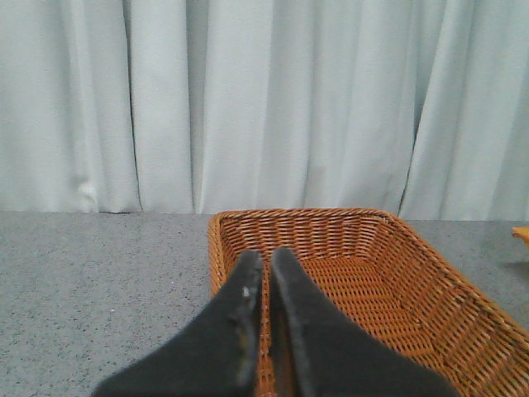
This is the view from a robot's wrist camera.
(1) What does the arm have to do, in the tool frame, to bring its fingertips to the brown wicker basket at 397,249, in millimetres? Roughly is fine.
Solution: Right 162 mm; down 174 mm; forward 329 mm
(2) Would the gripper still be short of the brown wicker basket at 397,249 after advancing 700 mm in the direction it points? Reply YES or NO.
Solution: NO
